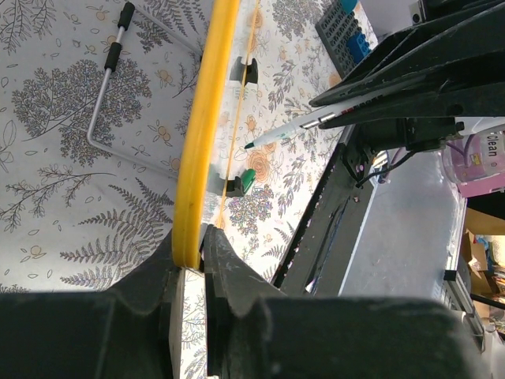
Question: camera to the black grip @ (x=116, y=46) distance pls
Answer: About 31.6 cm from the camera.

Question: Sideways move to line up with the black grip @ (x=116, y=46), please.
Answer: Probably 7.9 cm to the left.

